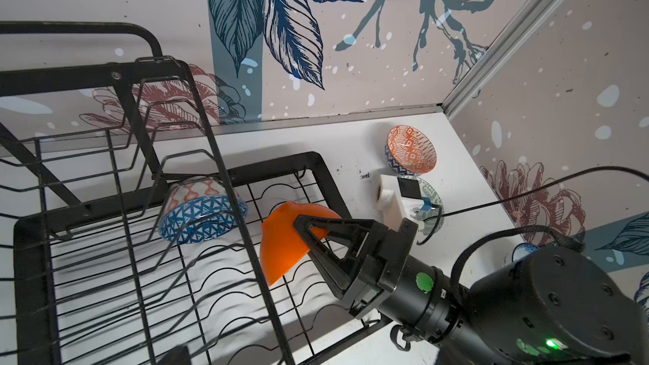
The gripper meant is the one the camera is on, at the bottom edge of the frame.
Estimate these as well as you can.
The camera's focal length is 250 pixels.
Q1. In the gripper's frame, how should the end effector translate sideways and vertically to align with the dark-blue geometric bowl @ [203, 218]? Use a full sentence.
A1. In the gripper frame, pointing the fingers straight at the dark-blue geometric bowl @ [203, 218] calls for a shift of 132 millimetres left and 61 millimetres down.

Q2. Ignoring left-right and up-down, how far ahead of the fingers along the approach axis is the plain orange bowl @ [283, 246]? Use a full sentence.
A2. Measured along the approach axis, the fingertips are short of the plain orange bowl @ [283, 246] by 158 millimetres.

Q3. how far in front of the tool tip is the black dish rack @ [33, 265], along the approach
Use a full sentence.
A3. Along the gripper's pointing direction, the black dish rack lies ahead of the fingertips by 184 millimetres.

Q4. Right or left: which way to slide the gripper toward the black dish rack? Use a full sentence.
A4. Relative to the gripper, the black dish rack is on the left.

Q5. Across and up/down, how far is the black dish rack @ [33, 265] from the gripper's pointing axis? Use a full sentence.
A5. The alignment correction needed for the black dish rack @ [33, 265] in the gripper's frame is 330 millimetres left and 99 millimetres down.

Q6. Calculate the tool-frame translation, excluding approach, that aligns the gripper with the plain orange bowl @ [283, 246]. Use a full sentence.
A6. The in-plane displacement from the gripper axis to the plain orange bowl @ [283, 246] amounts to 26 millimetres left and 59 millimetres down.

